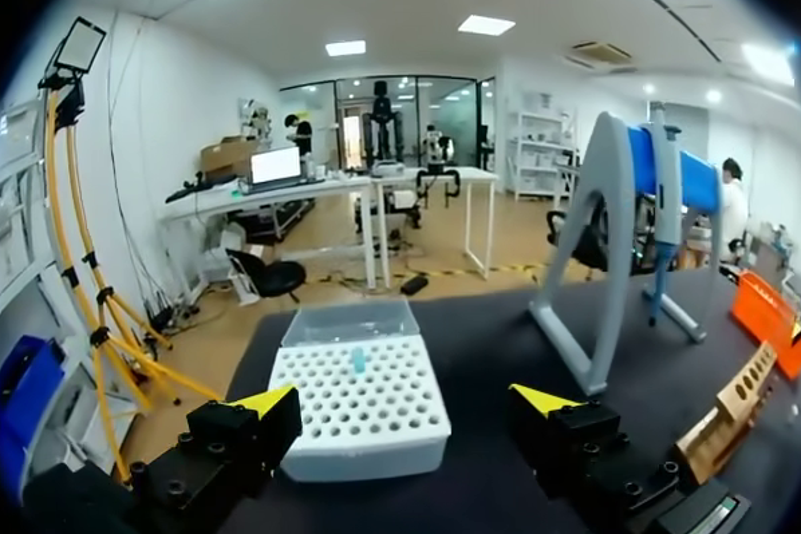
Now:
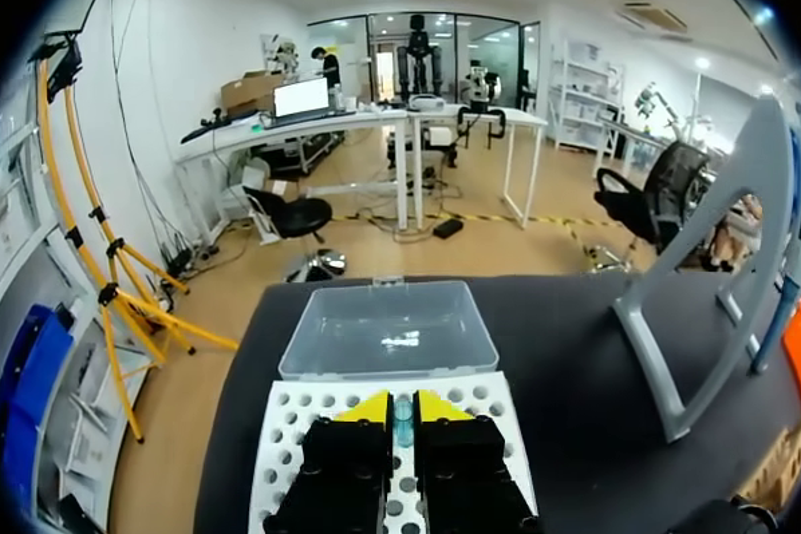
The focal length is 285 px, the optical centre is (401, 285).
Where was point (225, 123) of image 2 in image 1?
[206, 187]
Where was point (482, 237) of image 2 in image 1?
[447, 291]
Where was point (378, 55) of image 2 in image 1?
[345, 120]
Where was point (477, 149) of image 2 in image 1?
[437, 208]
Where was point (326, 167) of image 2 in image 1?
[298, 233]
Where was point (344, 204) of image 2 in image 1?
[317, 268]
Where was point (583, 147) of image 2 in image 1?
[541, 195]
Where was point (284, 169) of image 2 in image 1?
[259, 234]
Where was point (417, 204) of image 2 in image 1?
[384, 264]
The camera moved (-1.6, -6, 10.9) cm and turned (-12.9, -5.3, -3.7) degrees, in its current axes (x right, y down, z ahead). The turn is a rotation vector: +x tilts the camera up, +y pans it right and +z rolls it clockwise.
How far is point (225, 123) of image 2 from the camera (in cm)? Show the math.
Match in image 1: (206, 187)
Lens distortion: too large to triangulate
Depth by eye ≈ 127.9 cm
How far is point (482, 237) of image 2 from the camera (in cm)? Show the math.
Match in image 1: (447, 291)
Lens distortion: small
Without the rotation = (447, 291) rotated by (12.9, 5.3, 3.7) degrees = (477, 229)
Parallax in y = 229 - 237 = -8 px, too small to triangulate
Depth by eye ≈ 172.2 cm
